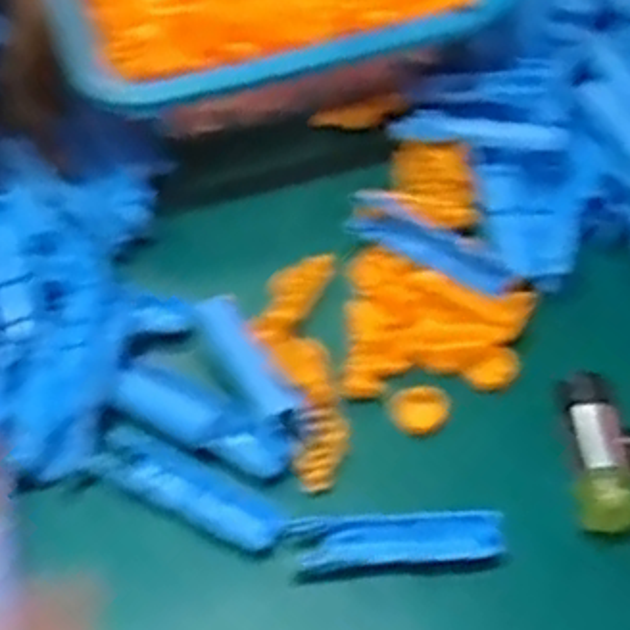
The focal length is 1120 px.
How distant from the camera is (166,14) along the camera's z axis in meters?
0.512

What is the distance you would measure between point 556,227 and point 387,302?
90 mm

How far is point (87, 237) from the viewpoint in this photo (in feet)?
1.647

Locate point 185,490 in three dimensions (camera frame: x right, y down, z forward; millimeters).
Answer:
(-51, 69, 441)

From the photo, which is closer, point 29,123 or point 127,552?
point 127,552

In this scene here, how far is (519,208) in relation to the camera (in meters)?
0.521

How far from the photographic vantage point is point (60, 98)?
524 mm

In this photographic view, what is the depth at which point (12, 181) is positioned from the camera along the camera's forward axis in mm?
508

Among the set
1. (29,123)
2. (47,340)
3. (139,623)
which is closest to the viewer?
(139,623)

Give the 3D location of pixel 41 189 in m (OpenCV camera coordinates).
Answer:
(-0.126, -0.058, 0.510)

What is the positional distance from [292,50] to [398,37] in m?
0.049

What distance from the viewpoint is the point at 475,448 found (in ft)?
1.511

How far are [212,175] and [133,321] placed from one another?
0.432 feet

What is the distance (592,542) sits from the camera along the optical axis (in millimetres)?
435

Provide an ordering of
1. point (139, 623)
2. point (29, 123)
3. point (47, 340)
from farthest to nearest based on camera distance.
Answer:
point (29, 123)
point (47, 340)
point (139, 623)

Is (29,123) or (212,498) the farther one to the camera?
(29,123)

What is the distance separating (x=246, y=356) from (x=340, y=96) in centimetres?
15.7

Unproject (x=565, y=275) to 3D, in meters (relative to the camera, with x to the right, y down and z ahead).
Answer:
(0.110, -0.017, 0.493)

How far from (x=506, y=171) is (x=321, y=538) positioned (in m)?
0.198

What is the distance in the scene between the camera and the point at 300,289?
501 millimetres

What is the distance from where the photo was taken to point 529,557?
1.427 ft

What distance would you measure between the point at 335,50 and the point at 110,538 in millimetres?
236

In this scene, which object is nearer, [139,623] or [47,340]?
[139,623]
